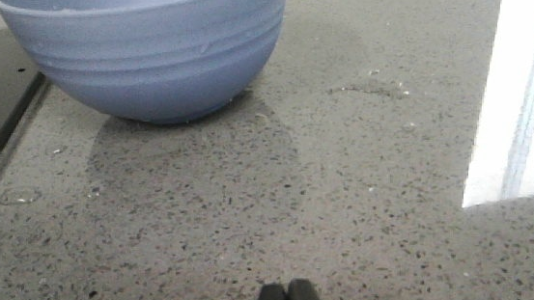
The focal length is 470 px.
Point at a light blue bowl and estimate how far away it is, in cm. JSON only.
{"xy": [150, 36], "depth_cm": 19.8}
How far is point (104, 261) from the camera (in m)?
0.183
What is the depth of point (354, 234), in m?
0.184
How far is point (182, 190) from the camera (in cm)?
21.6
